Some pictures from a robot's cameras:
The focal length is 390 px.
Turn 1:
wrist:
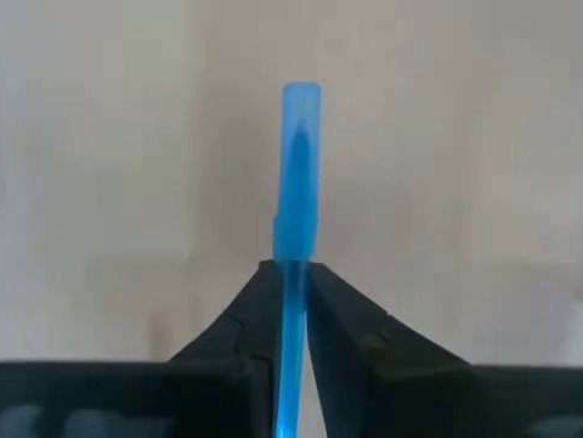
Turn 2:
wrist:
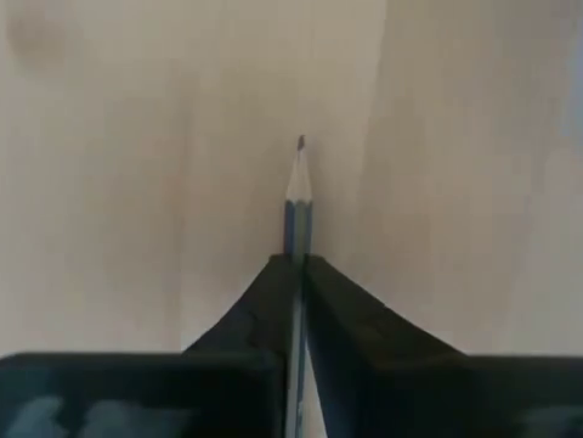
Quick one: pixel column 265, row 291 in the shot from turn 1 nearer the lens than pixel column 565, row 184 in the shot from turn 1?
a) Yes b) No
a)
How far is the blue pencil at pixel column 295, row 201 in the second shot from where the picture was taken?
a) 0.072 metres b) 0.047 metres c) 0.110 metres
c)
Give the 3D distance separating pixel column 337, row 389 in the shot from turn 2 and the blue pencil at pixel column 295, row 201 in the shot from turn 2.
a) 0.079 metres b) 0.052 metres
b)
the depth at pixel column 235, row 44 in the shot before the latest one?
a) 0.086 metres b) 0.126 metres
b)
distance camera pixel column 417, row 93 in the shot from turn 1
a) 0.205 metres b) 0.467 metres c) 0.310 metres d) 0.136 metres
d)
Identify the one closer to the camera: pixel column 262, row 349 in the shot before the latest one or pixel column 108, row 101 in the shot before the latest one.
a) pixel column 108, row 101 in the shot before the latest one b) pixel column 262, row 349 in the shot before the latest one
b)
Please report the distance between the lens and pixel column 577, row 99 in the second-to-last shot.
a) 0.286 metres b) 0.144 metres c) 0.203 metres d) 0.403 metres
b)
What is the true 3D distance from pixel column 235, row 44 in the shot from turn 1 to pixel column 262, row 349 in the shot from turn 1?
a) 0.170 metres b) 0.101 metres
b)
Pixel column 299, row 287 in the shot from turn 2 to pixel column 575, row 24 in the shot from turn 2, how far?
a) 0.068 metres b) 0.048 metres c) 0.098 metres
c)
